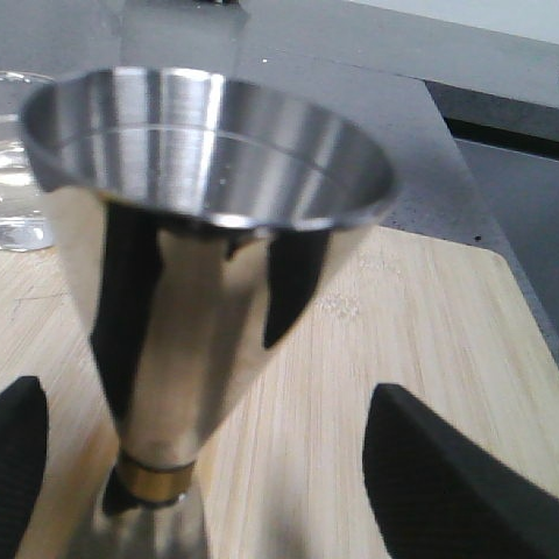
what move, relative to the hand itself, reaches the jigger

0.0 inches left, 1.9 inches up and 0.2 inches back

